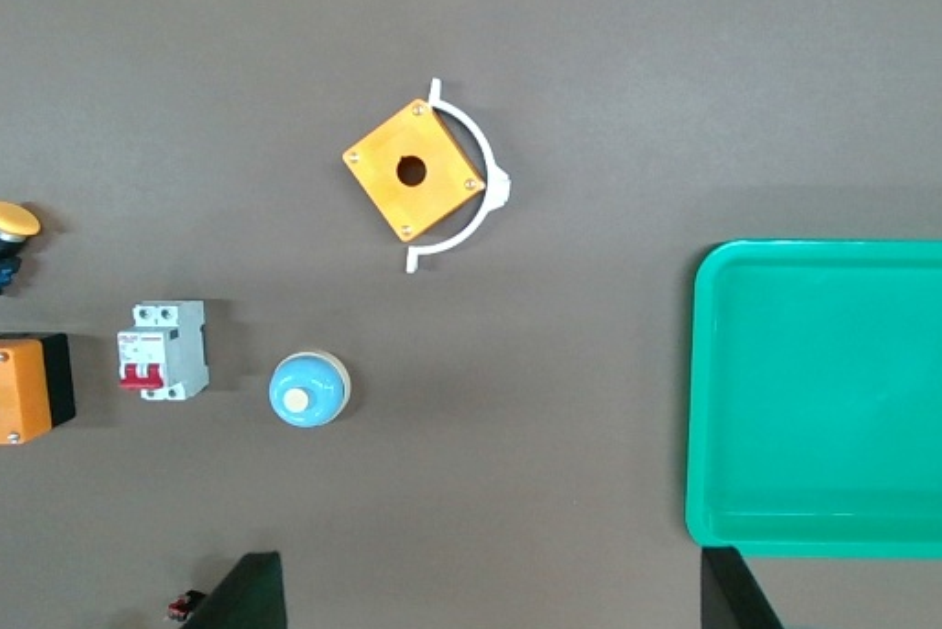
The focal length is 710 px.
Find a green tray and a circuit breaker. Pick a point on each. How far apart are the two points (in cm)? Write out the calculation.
Green tray: at (898, 400), depth ≈ 58.6 cm
Circuit breaker: at (162, 347), depth ≈ 53.5 cm
Gap across the image ≈ 58.7 cm
Depth gap = 58.6 - 53.5 = 5.1 cm
Distance = sqrt(gap across the image^2 + depth gap^2) = sqrt(58.7^2 + 5.1^2) = 58.9 cm
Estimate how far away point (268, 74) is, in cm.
56.0
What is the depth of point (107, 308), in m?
0.596
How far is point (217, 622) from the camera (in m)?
0.119
